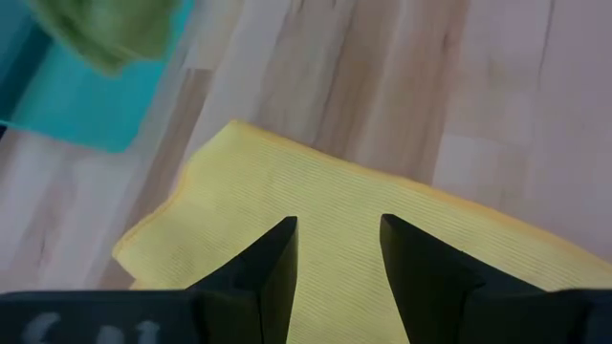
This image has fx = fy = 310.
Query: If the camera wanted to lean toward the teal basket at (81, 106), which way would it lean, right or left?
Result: Left
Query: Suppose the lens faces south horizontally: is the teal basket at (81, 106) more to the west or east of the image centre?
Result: East
